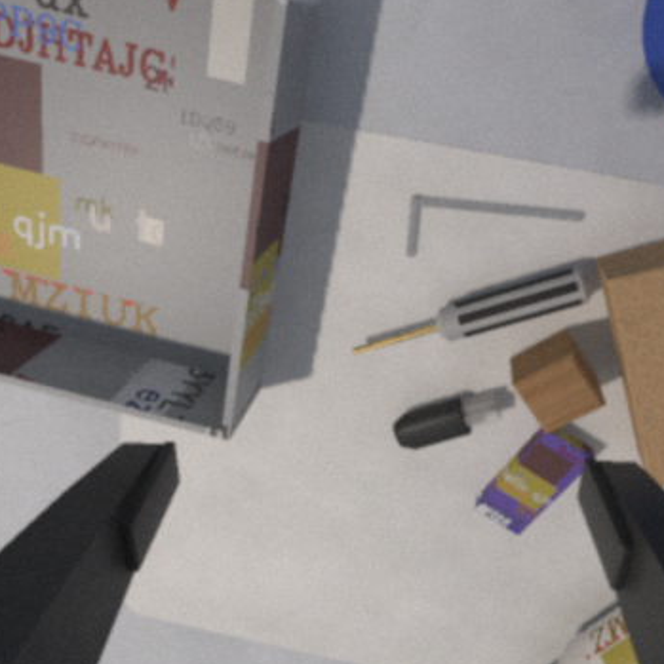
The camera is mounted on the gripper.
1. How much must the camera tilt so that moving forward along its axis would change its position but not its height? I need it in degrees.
62
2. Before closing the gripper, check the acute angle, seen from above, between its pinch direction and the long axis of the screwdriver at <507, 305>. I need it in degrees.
23
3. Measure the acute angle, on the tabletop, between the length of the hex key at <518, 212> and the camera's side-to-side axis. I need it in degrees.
2
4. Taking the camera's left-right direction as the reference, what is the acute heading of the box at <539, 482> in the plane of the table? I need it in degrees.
60
